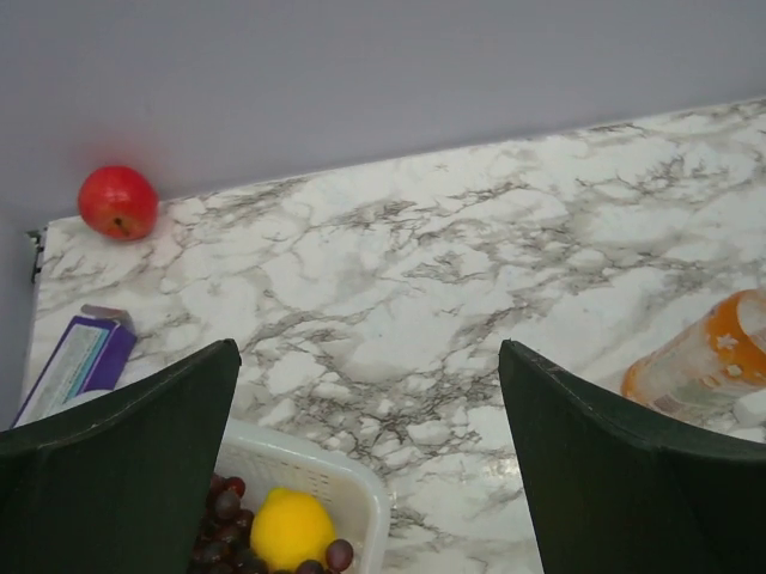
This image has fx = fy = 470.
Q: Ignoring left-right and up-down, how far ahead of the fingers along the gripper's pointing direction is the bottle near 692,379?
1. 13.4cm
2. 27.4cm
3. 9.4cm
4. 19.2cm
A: 3
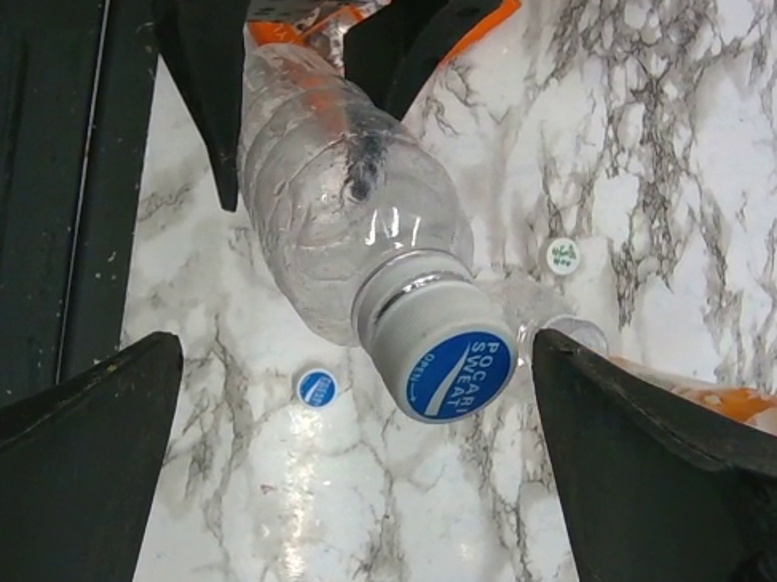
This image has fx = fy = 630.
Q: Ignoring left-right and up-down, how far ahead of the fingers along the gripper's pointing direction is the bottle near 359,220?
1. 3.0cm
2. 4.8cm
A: 1
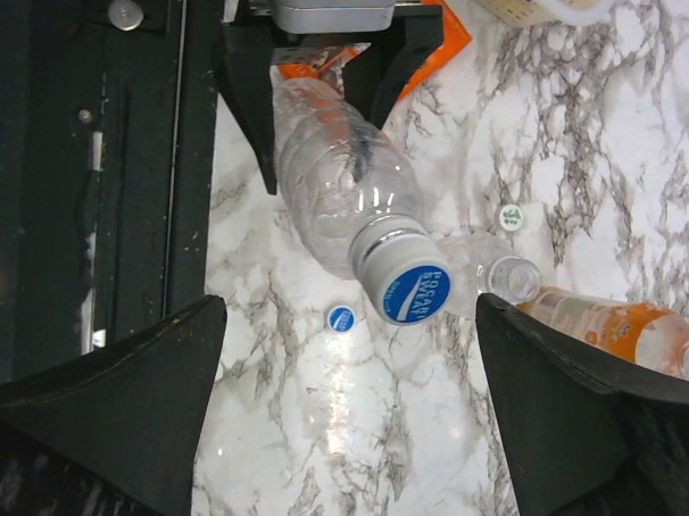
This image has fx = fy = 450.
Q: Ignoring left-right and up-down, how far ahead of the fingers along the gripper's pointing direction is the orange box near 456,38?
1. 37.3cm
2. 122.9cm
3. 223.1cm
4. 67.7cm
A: 1
